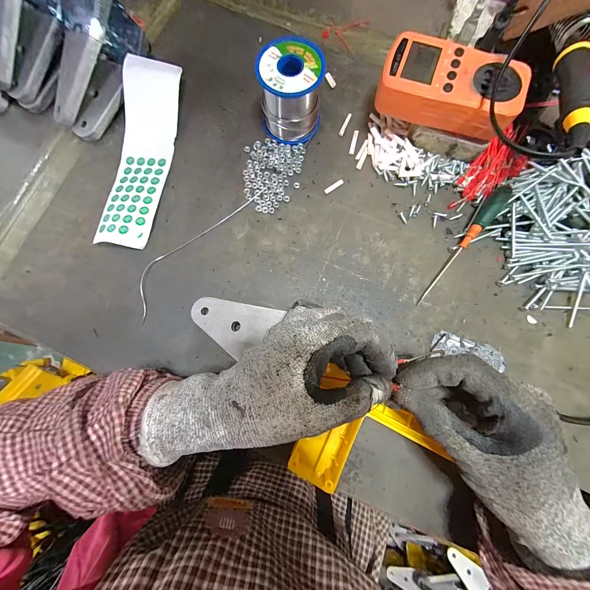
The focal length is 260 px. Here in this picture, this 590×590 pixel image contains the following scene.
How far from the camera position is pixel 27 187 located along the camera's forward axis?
290mm

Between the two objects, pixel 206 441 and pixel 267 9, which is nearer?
pixel 206 441

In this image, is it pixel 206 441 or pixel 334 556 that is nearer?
pixel 206 441

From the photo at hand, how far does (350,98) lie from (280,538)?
0.474 meters

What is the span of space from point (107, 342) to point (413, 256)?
0.331m

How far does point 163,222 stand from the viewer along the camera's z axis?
28.0 cm

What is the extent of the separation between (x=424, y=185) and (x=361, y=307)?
0.158 meters

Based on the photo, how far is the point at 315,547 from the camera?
0.236m

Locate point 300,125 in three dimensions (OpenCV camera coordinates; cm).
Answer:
(0.6, -19.2, 28.9)

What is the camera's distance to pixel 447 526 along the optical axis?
0.227 meters

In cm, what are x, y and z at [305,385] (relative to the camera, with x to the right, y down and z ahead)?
(0.6, 5.6, 15.6)

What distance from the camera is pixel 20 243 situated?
0.905ft

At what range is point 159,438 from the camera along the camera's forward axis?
15.7 centimetres

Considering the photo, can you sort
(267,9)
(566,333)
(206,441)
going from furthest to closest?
(267,9) → (566,333) → (206,441)

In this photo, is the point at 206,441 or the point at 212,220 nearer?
the point at 206,441

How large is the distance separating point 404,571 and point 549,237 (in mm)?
951

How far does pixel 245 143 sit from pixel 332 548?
0.427 metres

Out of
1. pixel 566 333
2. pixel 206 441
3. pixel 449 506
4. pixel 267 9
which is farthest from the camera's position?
pixel 267 9

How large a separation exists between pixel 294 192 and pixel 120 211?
0.613 ft

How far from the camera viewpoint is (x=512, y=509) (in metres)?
0.152

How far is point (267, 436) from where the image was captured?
0.503ft

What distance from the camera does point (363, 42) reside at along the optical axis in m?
0.317

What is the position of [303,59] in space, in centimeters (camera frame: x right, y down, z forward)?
(0.8, -22.5, 24.3)
